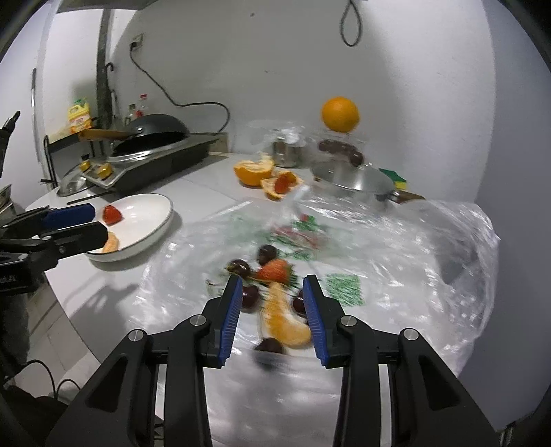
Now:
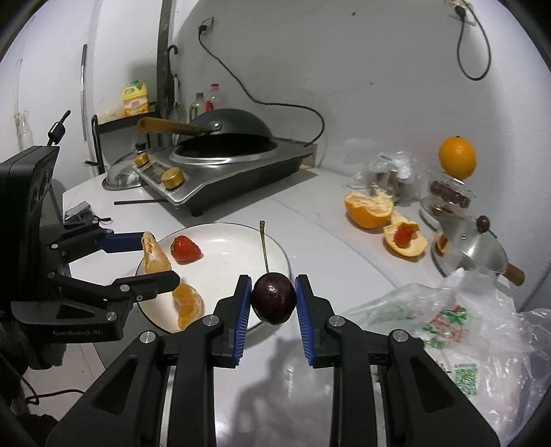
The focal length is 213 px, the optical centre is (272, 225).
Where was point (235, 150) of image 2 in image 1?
[154, 145]
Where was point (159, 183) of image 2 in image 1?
[97, 178]
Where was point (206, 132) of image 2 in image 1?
[133, 135]
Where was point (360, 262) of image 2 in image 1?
[240, 207]
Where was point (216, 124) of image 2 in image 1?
[140, 128]
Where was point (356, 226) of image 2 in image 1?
[245, 186]
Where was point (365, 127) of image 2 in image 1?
[264, 110]
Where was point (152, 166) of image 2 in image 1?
[93, 168]
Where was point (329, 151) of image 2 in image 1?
[238, 136]
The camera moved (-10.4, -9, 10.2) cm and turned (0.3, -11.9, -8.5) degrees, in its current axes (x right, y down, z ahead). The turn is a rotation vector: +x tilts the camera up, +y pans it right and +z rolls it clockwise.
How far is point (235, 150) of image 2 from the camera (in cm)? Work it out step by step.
Match in image 1: (154, 145)
Lens distortion: too large to triangulate
Estimated depth ~ 44.8 cm
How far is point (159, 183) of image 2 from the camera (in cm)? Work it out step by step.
Match in image 1: (97, 178)
Lens distortion: too large to triangulate
Estimated depth ~ 35.7 cm
